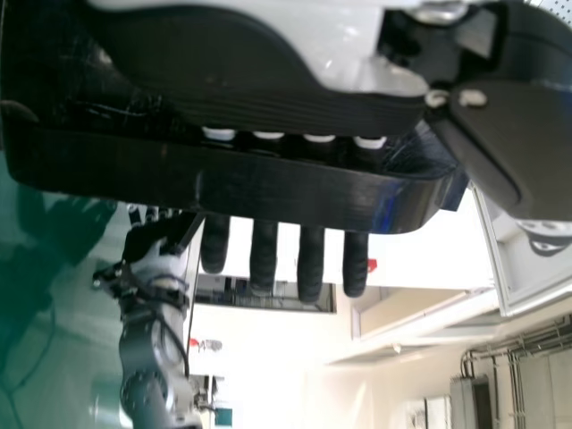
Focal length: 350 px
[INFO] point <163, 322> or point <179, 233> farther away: point <179, 233>
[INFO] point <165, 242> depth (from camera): 35 cm
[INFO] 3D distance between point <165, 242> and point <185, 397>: 16 cm
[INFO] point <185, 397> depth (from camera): 25 cm
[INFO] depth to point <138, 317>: 29 cm
